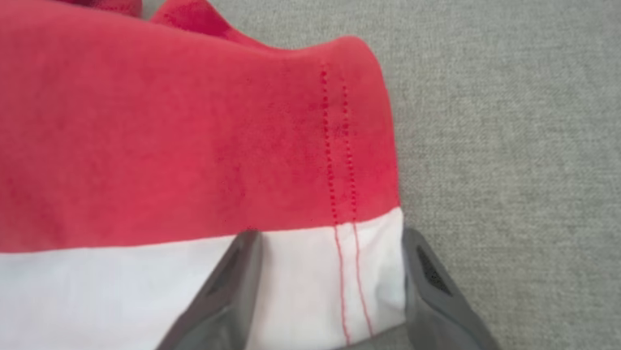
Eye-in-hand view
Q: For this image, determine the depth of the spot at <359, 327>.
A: Looks like 0.087 m.
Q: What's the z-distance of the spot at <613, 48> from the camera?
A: The camera is 0.112 m from the spot at <613, 48>.
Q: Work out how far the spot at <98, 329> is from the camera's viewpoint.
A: Depth: 0.101 m.
